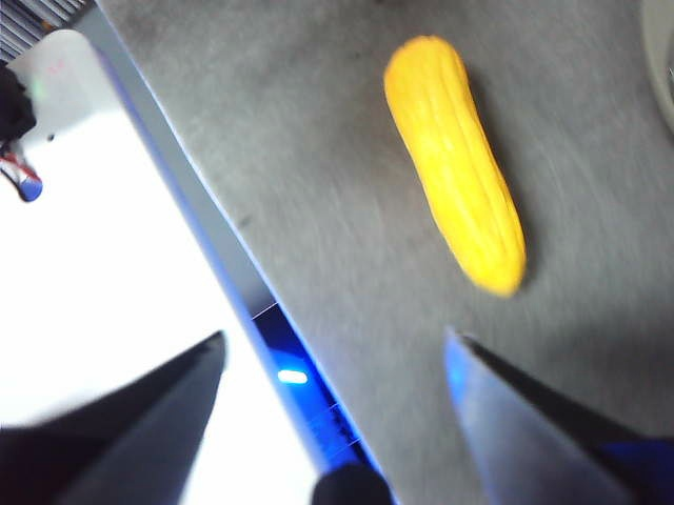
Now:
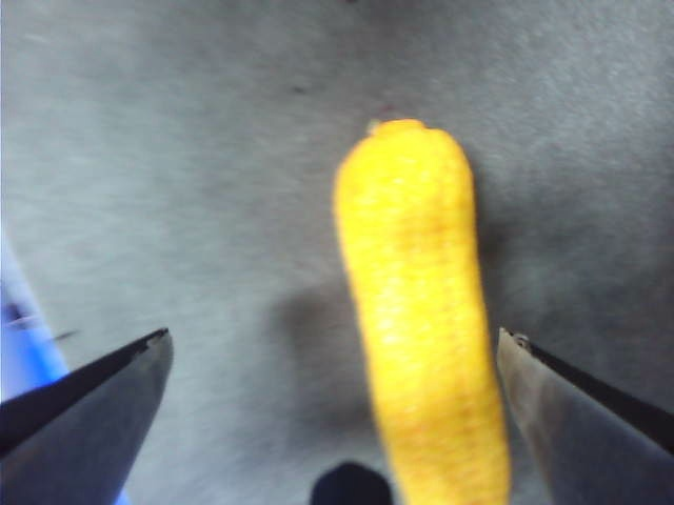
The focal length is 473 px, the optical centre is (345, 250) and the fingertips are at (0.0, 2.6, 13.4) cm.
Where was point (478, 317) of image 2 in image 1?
[484, 144]
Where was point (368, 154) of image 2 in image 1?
[397, 61]
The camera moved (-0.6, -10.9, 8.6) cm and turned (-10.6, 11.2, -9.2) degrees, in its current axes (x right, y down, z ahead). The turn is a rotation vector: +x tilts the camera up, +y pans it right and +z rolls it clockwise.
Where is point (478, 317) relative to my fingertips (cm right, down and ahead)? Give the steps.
In image 1: (484, 144)
Lens distortion: small
Without the rotation = (484, 144) rotated by (10.6, -11.2, 9.2) degrees = (415, 71)
Disparity in y = 71 - 317 = -246 px
Pixels from centre = 71 - 250 = -179 px
Depth = (focal length * move down - pixels from centre * move ahead) / disparity = (473 * (-10.9) - (-179) * 8.6) / (-246) = (-5155.7 - (-1539.4)) / (-246) = -3616.3 / (-246) = 14.7 cm
Right of the camera = (x - centre x) * depth / focal length = (478 - 345) * 14.7 / 473 = 4.1 cm
Down from the camera = (y - centre y) * depth / focal length = (317 - 250) * 14.7 / 473 = 2.1 cm
Offset = (right, down, depth) - fingertips = (4.1, 2.1, 14.7) - (0.0, 2.6, 13.4) = (4.1, -0.5, 1.3) cm
Would the fingertips close on that exact spot? maybe
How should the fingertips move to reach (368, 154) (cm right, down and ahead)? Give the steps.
In image 1: (397, 61)
Lens distortion: small
Without the rotation = (397, 61) rotated by (10.6, -11.2, 9.2) degrees = (345, -43)
Disparity in y = -43 - 154 = -197 px
Pixels from centre = -43 - 250 = -293 px
Depth = (focal length * move down - pixels from centre * move ahead) / disparity = (473 * (-10.9) - (-293) * 8.6) / (-197) = (-5155.7 - (-2519.8)) / (-197) = -2635.9 / (-197) = 13.4 cm
Right of the camera = (x - centre x) * depth / focal length = (368 - 345) * 13.4 / 473 = 0.7 cm
Down from the camera = (y - centre y) * depth / focal length = (154 - 250) * 13.4 / 473 = -2.7 cm
Offset = (right, down, depth) - fingertips = (0.7, -2.7, 13.4) - (0.0, 2.6, 13.4) = (0.7, -5.3, 0.0) cm
Would the fingertips close on that exact spot? no
